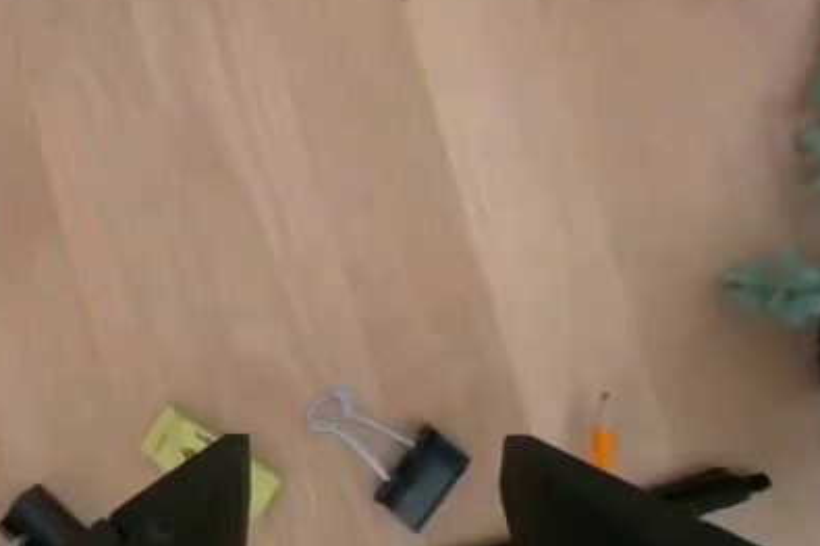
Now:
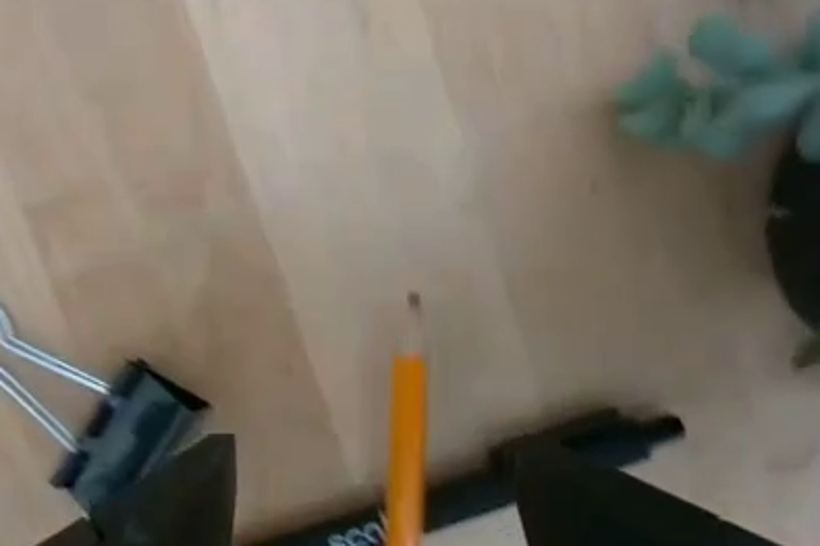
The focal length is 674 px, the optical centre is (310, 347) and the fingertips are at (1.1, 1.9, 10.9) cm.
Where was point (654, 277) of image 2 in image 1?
[748, 386]
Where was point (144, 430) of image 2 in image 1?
[435, 471]
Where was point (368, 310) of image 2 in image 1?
[571, 401]
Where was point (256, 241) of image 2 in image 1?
[502, 356]
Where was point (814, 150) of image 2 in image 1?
out of view
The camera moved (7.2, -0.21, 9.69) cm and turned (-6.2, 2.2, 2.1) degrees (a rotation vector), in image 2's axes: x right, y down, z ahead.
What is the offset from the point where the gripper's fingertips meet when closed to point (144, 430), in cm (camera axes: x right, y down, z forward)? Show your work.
In image 1: (435, 471)
Lens distortion: small
Corrected for the turn = (435, 471) rotated by (6.2, -2.2, -2.1) degrees = (410, 392)
Parallax in x = 410 - 144 = 266 px
Pixels from centre = 410 - 310 = 100 px
Depth = (focal length * move right - pixels from centre * move ahead) / parallax = (674 * 7.2 - 100 * 9.69) / 266 = (4852.8 - 969) / 266 = 3883.8 / 266 = 14.6 cm
Right of the camera = (x - centre x) * depth / focal length = (144 - 310) * 14.6 / 674 = -3.6 cm
Down from the camera = (y - centre y) * depth / focal length = (430 - 347) * 14.6 / 674 = 1.8 cm
From the fingertips = (right, down, depth) - fingertips = (-3.6, 1.8, 14.6) - (1.1, 1.9, 10.9) = (-4.7, -0.1, 3.7) cm
Between the fingers? no
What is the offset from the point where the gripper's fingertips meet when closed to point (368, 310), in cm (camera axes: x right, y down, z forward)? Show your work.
In image 1: (571, 401)
Lens distortion: small
Corrected for the turn = (571, 401) rotated by (6.2, -2.2, -2.1) degrees = (542, 319)
Parallax in x = 542 - 368 = 174 px
Pixels from centre = 542 - 310 = 232 px
Depth = (focal length * move right - pixels from centre * move ahead) / parallax = (674 * 7.2 - 232 * 9.69) / 174 = (4852.8 - 2248.08) / 174 = 2604.72 / 174 = 15.0 cm
Right of the camera = (x - centre x) * depth / focal length = (368 - 310) * 15.0 / 674 = 1.3 cm
Down from the camera = (y - centre y) * depth / focal length = (310 - 347) * 15.0 / 674 = -0.8 cm
From the fingertips = (right, down, depth) - fingertips = (1.3, -0.8, 15.0) - (1.1, 1.9, 10.9) = (0.2, -2.7, 4.1) cm
Between the fingers? no
